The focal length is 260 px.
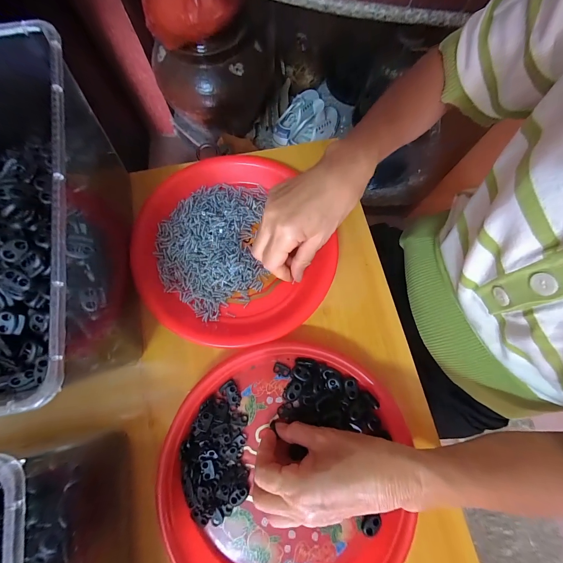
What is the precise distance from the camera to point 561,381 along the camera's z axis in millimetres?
205

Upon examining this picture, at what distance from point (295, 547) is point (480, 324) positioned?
0.291m

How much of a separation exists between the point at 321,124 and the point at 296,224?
2.479 feet

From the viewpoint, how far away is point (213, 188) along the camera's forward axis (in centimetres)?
33.5

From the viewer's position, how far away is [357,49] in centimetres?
82.4

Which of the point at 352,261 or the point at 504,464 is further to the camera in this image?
the point at 352,261

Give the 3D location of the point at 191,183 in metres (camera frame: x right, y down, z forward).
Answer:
(-0.114, -0.122, 0.334)

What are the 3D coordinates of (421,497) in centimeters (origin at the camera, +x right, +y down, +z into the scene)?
(10.5, 16.2, 19.0)

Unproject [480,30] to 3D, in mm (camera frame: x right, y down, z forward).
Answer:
(176, -222, 238)

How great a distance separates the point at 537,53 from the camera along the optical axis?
0.198 m

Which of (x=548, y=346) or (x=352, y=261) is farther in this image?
(x=352, y=261)

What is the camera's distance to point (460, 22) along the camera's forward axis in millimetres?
390

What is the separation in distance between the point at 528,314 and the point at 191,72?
78.6 cm

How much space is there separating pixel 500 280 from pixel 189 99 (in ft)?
2.502

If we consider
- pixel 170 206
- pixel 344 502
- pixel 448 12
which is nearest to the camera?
pixel 344 502

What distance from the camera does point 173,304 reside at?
29.1 centimetres

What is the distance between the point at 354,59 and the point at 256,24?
37.4 cm

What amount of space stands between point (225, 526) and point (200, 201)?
351mm

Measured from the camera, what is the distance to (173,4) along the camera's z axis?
0.542 meters

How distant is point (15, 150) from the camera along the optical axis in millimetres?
280

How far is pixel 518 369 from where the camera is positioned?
0.847ft

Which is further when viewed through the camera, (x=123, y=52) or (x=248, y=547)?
(x=123, y=52)

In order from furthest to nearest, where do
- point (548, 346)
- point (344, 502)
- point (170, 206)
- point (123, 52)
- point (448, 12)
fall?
1. point (123, 52)
2. point (448, 12)
3. point (170, 206)
4. point (548, 346)
5. point (344, 502)
